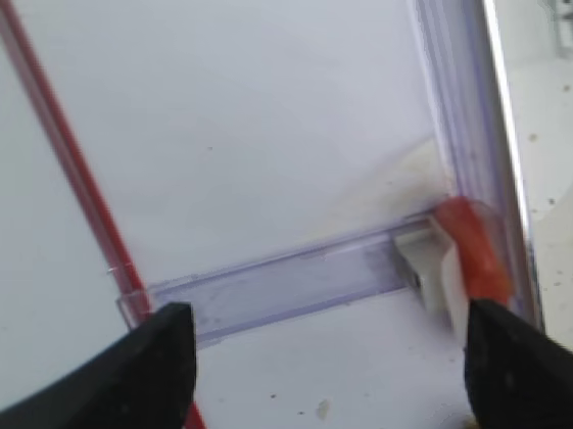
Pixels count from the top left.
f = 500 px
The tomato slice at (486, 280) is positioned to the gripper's right.
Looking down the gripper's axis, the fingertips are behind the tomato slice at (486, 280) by 6.6 cm.
